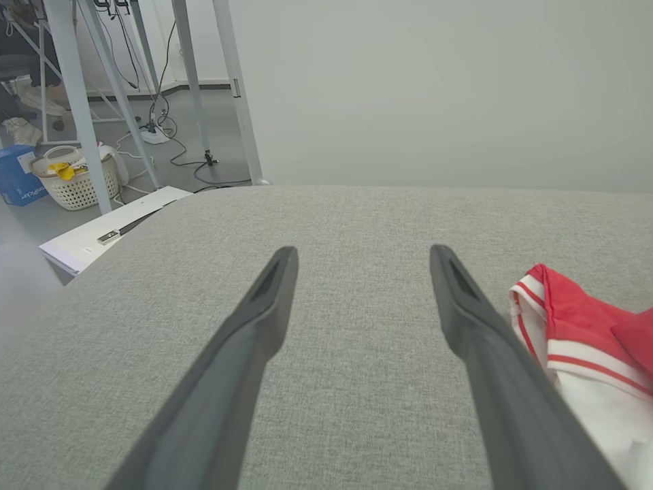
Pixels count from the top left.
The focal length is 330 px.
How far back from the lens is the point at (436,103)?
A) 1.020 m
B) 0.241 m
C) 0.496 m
C)
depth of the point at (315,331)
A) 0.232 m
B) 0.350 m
A)
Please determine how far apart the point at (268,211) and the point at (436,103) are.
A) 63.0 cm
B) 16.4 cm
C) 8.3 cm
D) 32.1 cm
D)
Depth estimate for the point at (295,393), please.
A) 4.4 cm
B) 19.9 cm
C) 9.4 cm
B)
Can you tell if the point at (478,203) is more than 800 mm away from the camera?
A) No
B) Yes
A)
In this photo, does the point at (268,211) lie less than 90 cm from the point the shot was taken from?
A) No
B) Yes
B)
